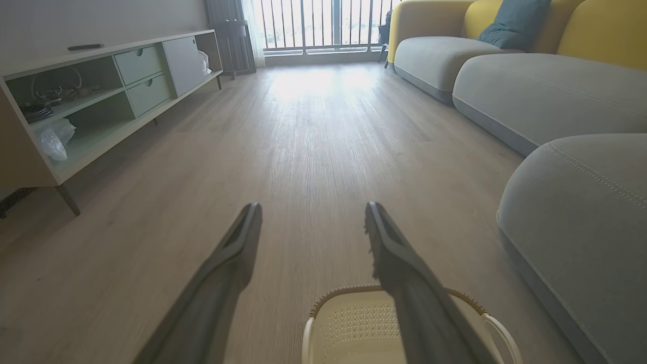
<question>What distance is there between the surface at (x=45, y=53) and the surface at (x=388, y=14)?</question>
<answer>approximately 114.7 inches</answer>
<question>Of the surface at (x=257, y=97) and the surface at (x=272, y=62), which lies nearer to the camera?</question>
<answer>the surface at (x=257, y=97)</answer>
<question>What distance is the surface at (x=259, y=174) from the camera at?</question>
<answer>approximately 44.0 inches</answer>
